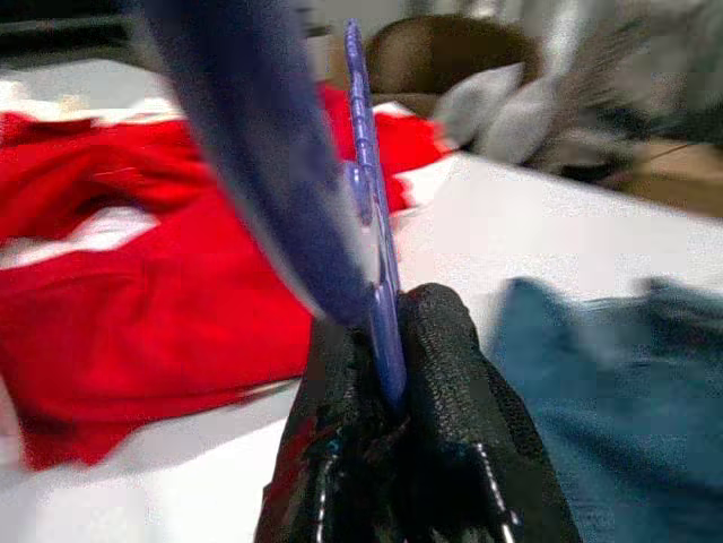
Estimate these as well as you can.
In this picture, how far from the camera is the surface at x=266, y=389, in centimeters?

Approximately 25 centimeters

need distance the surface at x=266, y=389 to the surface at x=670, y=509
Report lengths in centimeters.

Approximately 20 centimeters

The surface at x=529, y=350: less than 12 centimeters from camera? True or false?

False

